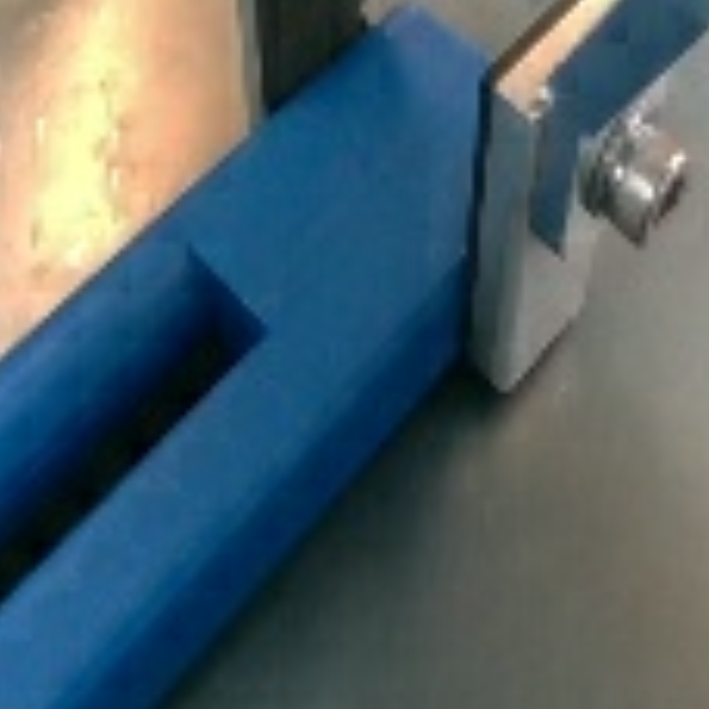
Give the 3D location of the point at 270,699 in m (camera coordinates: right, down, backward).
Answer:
(-0.010, 0.032, -0.120)

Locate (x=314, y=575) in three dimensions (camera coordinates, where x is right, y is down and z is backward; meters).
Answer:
(-0.005, 0.022, -0.128)

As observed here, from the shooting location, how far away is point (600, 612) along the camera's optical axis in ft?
0.411

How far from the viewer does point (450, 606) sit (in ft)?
0.412

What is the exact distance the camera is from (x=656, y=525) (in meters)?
0.131

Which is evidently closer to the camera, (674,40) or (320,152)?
(674,40)

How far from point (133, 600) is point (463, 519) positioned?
4.5 cm

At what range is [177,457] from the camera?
126 millimetres

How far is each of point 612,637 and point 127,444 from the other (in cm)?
7.3

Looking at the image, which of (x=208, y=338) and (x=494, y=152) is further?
(x=208, y=338)

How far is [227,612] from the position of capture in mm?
124

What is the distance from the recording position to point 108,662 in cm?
11.4

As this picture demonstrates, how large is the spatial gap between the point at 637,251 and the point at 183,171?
0.075 metres

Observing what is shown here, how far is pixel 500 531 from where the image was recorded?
0.131 metres

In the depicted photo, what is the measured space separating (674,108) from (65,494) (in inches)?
4.44

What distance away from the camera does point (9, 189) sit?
6.37 inches

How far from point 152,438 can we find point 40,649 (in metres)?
0.039

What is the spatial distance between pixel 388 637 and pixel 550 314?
1.67 inches

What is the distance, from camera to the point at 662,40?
4.46 inches

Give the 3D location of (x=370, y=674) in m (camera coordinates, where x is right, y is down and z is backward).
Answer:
(0.002, 0.030, -0.121)

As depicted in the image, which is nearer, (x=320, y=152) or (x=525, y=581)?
(x=525, y=581)
